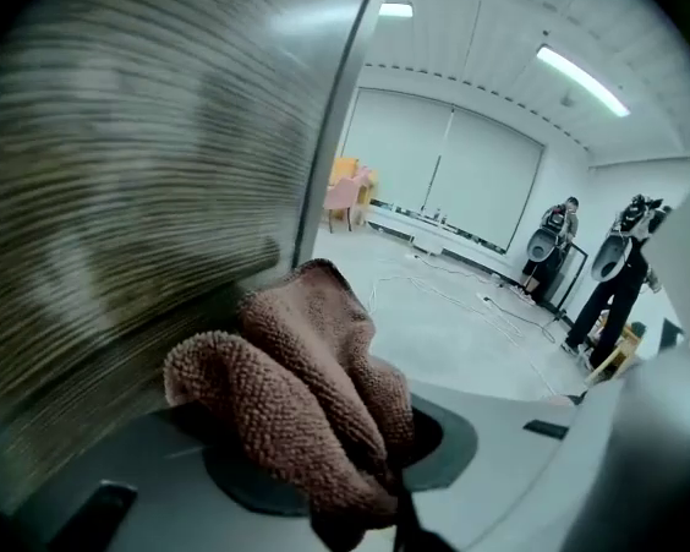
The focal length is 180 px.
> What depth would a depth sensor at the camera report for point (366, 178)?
2.36 meters
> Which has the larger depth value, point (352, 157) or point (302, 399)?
point (352, 157)
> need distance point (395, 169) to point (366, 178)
0.84 meters
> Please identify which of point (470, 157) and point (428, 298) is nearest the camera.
point (428, 298)
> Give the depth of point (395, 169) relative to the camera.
2.81 meters
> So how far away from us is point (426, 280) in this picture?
1.34 meters
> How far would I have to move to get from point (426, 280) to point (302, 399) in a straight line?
1.43 meters
